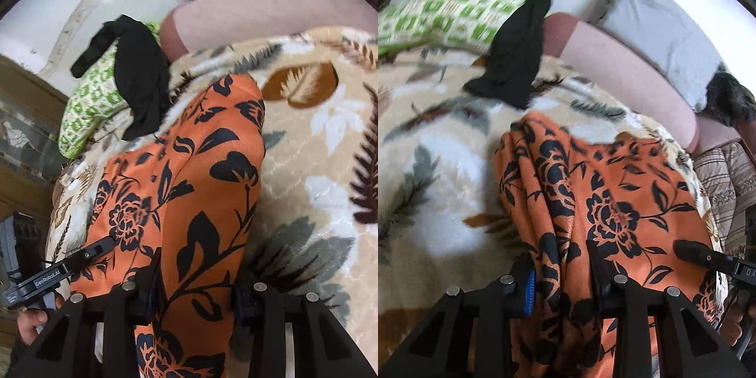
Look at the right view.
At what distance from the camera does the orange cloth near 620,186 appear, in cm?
Approximately 18.2 centimeters.

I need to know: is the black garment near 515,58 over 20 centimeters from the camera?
Yes

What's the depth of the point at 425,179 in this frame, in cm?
It's roughly 11.4 centimeters from the lens.

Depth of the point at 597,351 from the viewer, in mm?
It's 60 millimeters away.

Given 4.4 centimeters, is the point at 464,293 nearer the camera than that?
No

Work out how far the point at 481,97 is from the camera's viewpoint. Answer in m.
Roughly 0.230 meters.

